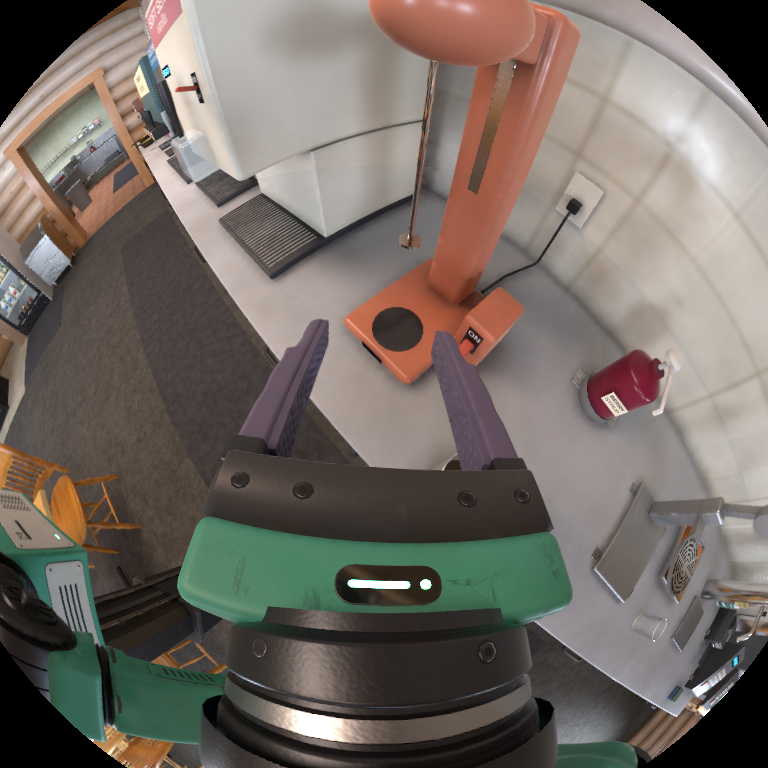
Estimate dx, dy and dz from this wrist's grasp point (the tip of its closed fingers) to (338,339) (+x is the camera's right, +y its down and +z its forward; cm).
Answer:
(-8.1, -5.2, 32.9)

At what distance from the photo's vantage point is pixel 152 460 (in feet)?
4.013

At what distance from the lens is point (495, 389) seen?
0.472m

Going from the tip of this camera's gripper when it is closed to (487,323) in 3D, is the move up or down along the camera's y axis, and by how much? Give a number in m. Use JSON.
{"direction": "up", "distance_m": 0.060}

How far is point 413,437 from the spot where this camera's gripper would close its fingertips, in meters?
0.303

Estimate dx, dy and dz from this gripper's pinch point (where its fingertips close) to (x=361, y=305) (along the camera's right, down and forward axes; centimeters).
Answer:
(-3.9, -11.5, 32.8)

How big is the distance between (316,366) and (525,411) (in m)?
0.440

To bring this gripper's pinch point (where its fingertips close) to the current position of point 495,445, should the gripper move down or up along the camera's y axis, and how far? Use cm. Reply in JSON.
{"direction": "down", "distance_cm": 4.9}

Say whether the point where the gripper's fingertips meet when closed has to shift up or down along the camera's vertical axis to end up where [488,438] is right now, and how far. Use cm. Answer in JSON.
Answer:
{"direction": "down", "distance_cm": 4.7}

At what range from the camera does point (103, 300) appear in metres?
1.613

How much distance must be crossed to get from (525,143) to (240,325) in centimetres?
167.4

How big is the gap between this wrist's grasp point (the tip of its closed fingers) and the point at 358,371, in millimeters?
313

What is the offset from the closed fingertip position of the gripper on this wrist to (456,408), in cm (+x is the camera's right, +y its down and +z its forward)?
(3.2, 3.9, -5.2)

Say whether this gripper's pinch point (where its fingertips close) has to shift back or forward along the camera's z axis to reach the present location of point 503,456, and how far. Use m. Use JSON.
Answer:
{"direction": "back", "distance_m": 0.083}

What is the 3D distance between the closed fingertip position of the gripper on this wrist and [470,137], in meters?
0.275

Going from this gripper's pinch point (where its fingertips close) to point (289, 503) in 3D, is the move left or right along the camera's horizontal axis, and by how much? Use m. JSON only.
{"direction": "left", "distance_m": 0.018}

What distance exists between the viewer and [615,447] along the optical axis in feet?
1.437

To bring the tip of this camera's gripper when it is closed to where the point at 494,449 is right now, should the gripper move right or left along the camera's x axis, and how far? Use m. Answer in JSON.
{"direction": "right", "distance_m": 0.038}

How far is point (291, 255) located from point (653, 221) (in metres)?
0.747

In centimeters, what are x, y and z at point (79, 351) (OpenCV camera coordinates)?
(-281.0, -30.0, 143.9)
